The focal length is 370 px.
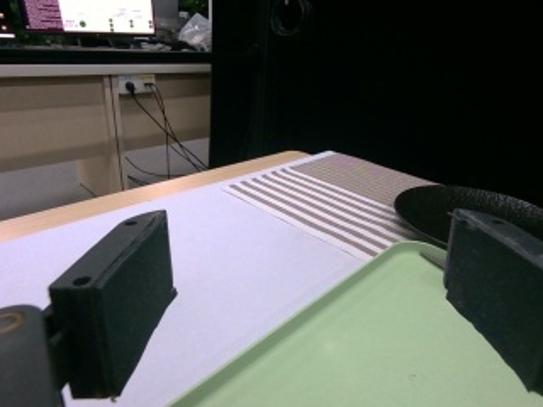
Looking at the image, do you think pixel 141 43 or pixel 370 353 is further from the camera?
pixel 141 43

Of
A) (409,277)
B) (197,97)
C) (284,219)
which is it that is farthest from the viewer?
(197,97)

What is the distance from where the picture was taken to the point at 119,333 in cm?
7.4

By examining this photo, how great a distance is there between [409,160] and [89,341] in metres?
1.013

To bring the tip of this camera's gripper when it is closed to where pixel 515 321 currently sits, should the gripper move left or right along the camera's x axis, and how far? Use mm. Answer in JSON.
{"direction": "right", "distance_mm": 40}

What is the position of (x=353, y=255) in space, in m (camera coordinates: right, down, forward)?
(0.090, 0.056, 0.398)

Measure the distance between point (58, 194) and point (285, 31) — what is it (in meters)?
1.585

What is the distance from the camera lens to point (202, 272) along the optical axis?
358 mm

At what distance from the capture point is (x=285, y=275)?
0.359 m

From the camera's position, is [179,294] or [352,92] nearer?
[179,294]

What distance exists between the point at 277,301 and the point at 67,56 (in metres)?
1.436

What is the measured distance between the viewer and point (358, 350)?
10.74 inches

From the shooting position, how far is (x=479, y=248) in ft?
0.294

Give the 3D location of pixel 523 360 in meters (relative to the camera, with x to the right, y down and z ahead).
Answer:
(0.053, 0.033, 0.075)

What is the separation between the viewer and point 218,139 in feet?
5.062

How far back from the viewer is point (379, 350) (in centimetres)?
27.4

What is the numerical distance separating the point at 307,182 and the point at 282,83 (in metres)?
0.805

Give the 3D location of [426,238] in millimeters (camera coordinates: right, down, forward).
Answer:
(186, 42, 437)

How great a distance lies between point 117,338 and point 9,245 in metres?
0.383

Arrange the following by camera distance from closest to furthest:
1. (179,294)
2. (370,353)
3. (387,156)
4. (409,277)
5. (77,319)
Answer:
(77,319) → (370,353) → (179,294) → (409,277) → (387,156)

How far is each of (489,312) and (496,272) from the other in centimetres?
1.0

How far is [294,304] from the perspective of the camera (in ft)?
1.055

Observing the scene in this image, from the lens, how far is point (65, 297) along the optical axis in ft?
0.220

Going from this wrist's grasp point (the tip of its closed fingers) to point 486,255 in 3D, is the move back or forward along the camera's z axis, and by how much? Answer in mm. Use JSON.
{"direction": "back", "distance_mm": 26}

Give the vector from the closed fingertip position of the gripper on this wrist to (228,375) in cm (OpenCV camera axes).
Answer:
(-4.0, 10.5, 12.8)

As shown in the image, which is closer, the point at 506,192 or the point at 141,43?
the point at 506,192

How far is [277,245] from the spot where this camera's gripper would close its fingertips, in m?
0.301
